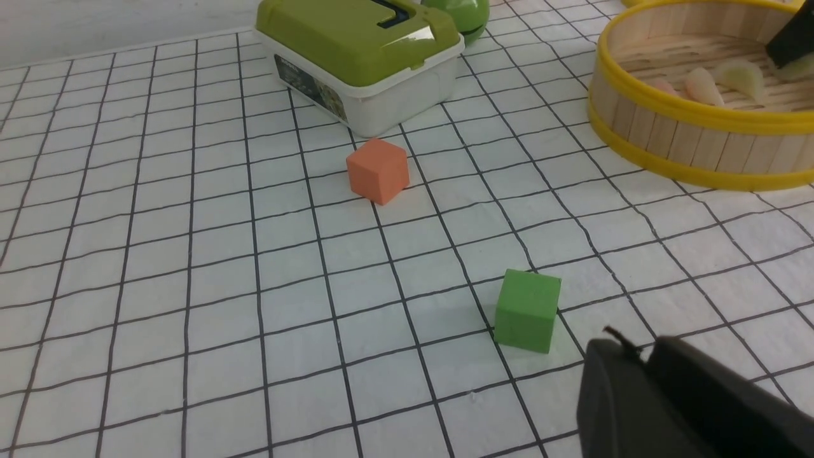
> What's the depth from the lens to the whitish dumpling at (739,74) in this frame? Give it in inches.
19.5 inches.
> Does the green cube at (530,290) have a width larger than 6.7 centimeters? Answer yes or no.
No.
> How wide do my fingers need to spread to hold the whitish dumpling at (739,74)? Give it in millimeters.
27 millimeters.
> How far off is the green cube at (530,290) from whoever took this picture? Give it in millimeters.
348 millimeters.
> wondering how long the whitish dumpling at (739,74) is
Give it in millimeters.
42 millimeters.
